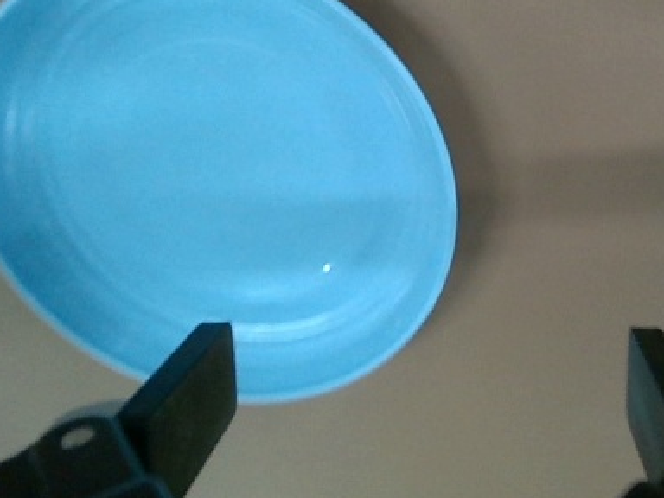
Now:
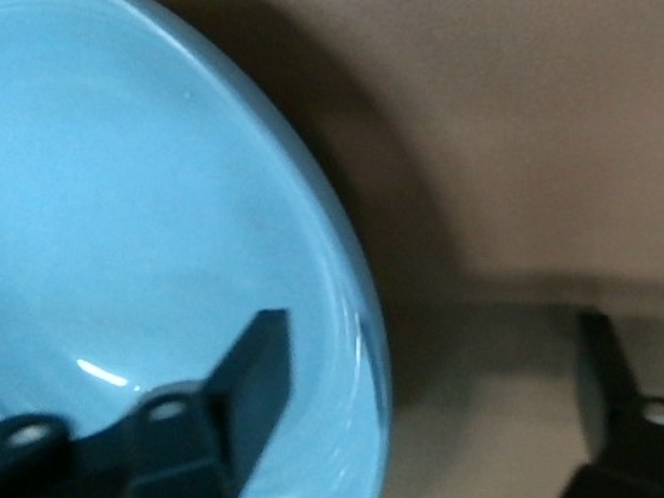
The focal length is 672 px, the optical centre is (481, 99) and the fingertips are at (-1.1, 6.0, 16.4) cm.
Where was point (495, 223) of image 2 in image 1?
[512, 124]
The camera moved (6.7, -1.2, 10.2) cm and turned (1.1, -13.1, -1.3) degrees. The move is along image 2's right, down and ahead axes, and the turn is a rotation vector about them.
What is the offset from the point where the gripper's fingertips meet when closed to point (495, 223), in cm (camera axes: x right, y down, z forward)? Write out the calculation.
In image 1: (512, 124)
Lens distortion: small
Without the rotation = (512, 124) rotated by (-1.1, 13.1, 1.3) degrees = (670, 141)
Disparity in x = 670 − 495 = 175 px
Pixels from centre = 670 − 481 = 189 px
Depth = (focal length × move right − pixels from centre × move ahead) ÷ disparity = (672 × 6.7 − 189 × 10.2) ÷ 175 = (4502.4 − 1927.8) ÷ 175 = 2574.6 ÷ 175 = 14.7 cm
Right of the camera = (x − centre x) × depth ÷ focal length = (495 − 481) × 14.7 ÷ 672 = 0.3 cm
Down from the camera = (y − centre y) × depth ÷ focal length = (223 − 99) × 14.7 ÷ 672 = 2.7 cm
From the fingertips = (right, down, depth) − fingertips = (0.3, 2.7, 14.7) − (-1.1, 6.0, 16.4) = (1.4, -3.3, -1.7) cm
Would the fingertips close on that exact spot? no
